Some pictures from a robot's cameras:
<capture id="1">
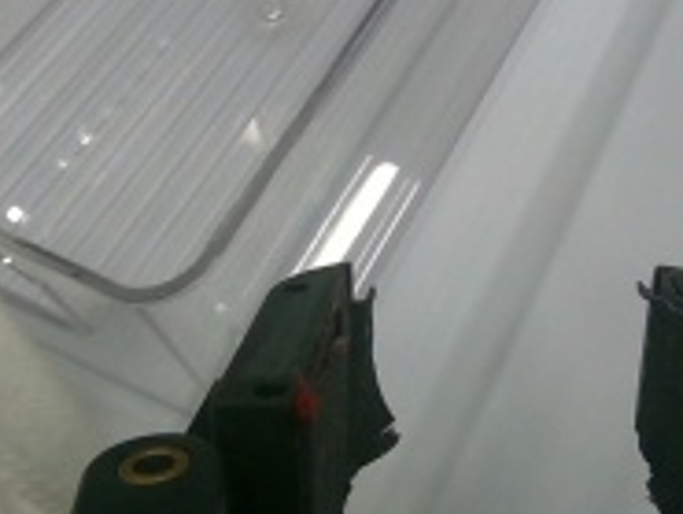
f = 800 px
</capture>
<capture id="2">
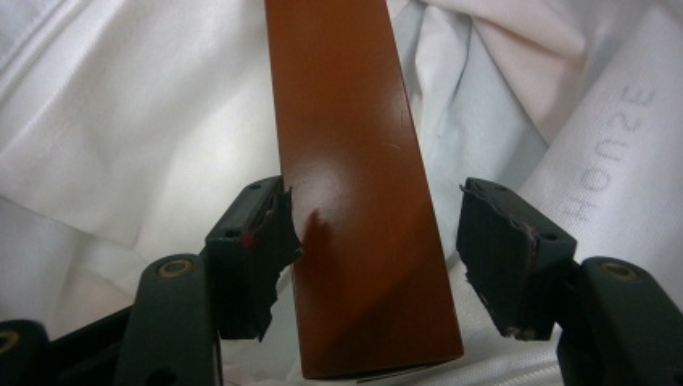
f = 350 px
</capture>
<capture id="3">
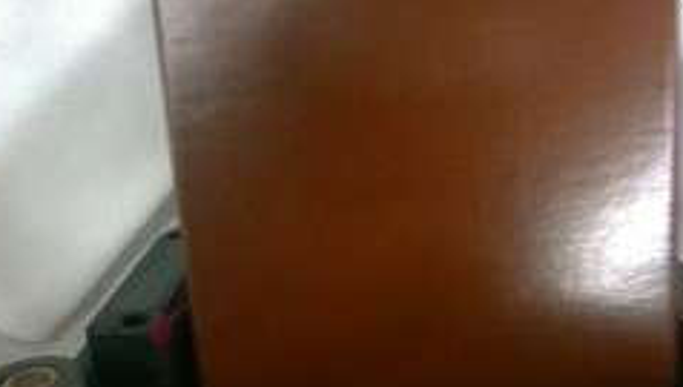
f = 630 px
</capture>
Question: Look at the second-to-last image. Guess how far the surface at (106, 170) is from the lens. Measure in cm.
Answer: 16.6 centimetres

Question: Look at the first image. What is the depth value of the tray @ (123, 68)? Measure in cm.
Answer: 26.6 centimetres

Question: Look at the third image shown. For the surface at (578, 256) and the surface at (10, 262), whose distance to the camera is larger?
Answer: the surface at (10, 262)

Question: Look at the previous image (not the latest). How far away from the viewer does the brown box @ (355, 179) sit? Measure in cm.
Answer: 12.2 centimetres

